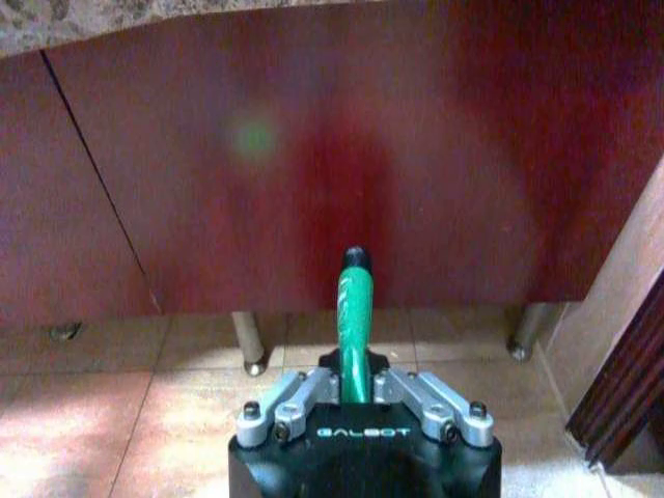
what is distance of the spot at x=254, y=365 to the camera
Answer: 29.7 in
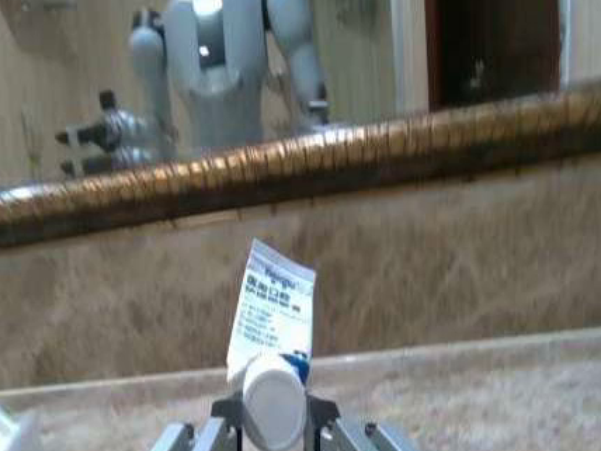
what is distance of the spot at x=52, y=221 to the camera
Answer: 18.6 in
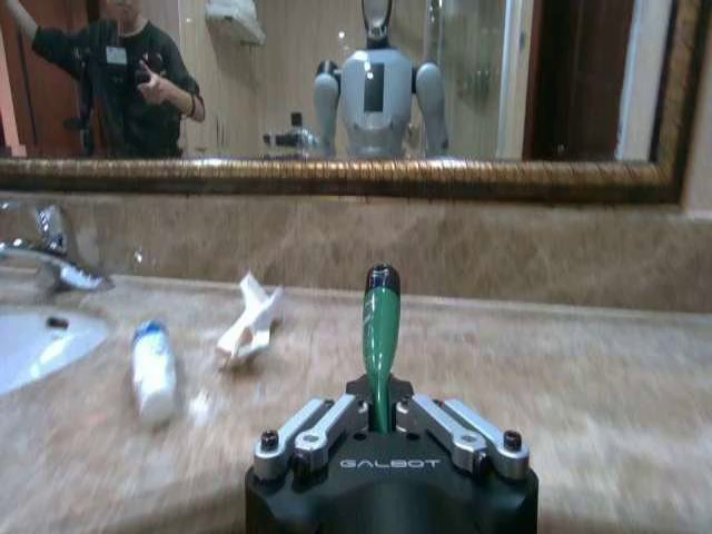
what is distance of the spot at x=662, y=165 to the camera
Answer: 20.1 in
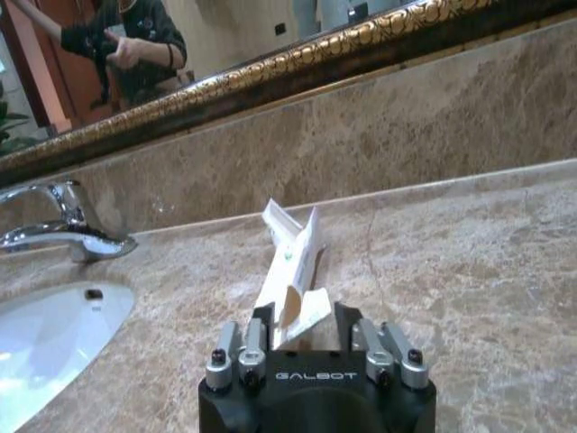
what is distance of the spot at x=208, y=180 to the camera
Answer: 20.4 in
